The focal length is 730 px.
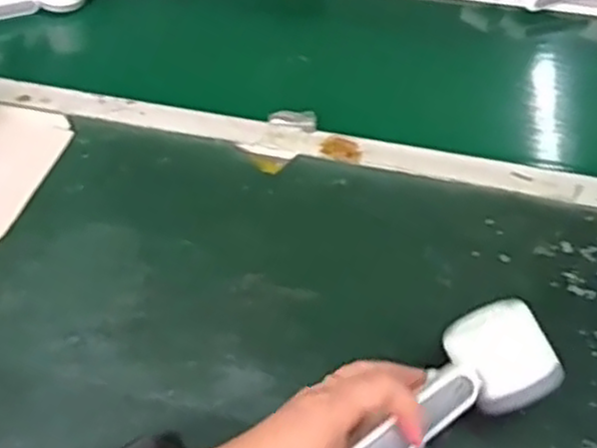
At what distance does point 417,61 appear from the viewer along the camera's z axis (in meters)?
0.946

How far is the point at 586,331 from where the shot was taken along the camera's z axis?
21.87 inches

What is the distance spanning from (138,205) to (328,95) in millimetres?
411

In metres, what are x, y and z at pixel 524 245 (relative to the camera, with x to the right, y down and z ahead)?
(0.181, 0.017, 0.616)

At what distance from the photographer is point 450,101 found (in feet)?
3.186

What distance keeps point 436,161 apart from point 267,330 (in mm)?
243

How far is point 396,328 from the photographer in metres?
0.548

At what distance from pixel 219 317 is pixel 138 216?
123mm

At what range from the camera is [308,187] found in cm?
65.3

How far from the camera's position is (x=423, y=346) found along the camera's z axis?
534 millimetres

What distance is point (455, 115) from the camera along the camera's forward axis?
98.0 cm

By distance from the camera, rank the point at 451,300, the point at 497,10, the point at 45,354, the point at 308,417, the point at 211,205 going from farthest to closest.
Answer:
the point at 497,10
the point at 211,205
the point at 451,300
the point at 45,354
the point at 308,417

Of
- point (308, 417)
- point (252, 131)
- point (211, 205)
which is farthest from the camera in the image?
point (252, 131)

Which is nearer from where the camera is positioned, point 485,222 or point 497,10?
point 485,222

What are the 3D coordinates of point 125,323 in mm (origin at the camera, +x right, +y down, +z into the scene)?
(-129, 74, 534)

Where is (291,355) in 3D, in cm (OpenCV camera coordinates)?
(-0.5, 9.4, 52.7)

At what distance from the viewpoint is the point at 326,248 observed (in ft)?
1.984

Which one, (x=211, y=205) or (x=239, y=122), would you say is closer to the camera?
(x=211, y=205)

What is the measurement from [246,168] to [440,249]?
0.184m

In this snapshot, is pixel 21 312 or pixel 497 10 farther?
pixel 497 10

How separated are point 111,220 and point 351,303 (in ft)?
0.686

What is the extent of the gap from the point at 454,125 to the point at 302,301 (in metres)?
0.503

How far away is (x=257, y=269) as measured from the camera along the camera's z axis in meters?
0.582
